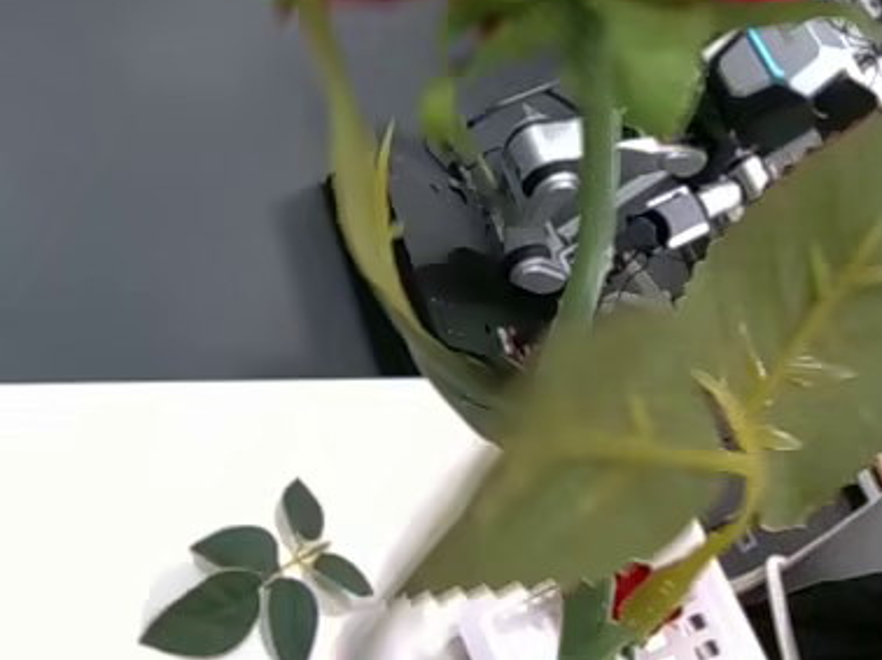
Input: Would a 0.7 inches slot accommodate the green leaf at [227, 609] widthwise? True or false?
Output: False
